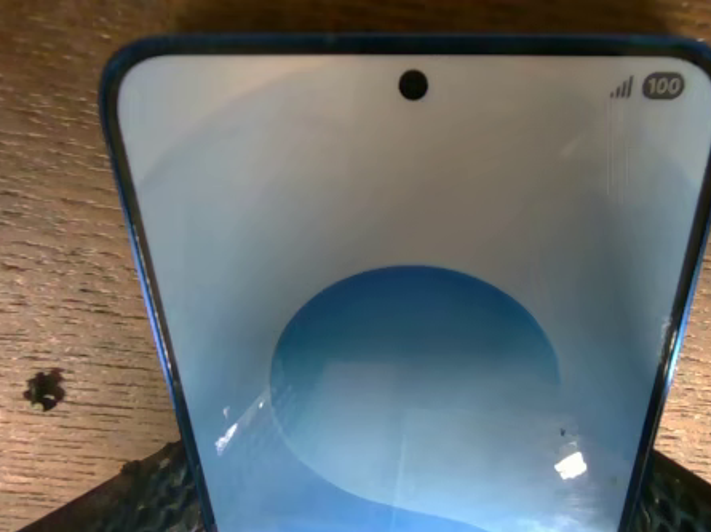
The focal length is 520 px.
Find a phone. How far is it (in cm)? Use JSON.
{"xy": [419, 202], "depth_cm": 6.5}
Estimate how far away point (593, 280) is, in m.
0.069
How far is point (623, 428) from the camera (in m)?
0.080
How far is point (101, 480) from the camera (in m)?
0.100
